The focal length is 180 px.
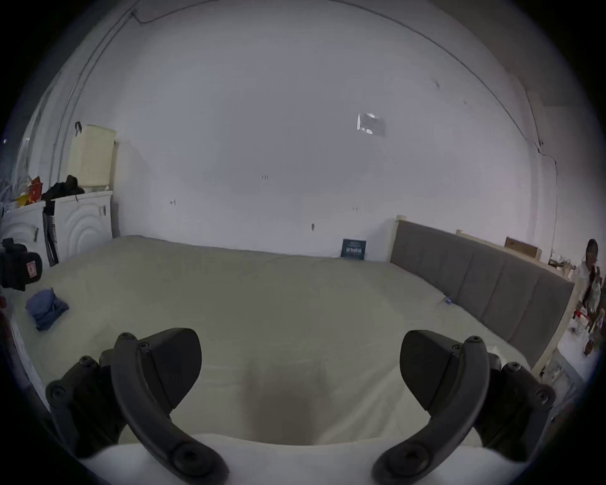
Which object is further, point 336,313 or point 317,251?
point 317,251

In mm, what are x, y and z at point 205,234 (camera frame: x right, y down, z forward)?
(-647, -57, 1079)

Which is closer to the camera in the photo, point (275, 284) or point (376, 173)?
point (275, 284)

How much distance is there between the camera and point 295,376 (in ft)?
1.006

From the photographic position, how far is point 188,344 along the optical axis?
0.225 feet

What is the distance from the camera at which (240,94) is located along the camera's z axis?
881 millimetres

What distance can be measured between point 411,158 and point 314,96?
2.759 ft

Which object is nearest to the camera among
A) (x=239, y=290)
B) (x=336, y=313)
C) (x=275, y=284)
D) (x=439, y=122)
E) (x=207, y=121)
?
(x=336, y=313)

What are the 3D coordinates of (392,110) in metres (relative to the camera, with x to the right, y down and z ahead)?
(0.678, -1.010, 1.008)

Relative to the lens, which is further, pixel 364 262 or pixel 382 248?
pixel 382 248

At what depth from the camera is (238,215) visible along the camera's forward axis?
3.538ft

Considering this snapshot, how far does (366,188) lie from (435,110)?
1.131 metres

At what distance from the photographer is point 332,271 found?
0.904 metres

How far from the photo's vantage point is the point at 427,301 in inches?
23.46

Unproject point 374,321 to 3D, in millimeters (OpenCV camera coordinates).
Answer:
(228, 250, 508)

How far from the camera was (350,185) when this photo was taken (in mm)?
1120

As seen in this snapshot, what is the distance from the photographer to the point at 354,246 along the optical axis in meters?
1.218

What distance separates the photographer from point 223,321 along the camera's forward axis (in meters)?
0.432

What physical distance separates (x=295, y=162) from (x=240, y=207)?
44.8 cm

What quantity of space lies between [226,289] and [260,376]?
37.0 centimetres

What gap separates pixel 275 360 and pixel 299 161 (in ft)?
3.426

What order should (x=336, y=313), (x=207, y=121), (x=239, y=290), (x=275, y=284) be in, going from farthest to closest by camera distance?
1. (x=207, y=121)
2. (x=275, y=284)
3. (x=239, y=290)
4. (x=336, y=313)

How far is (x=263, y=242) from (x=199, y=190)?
0.551 m
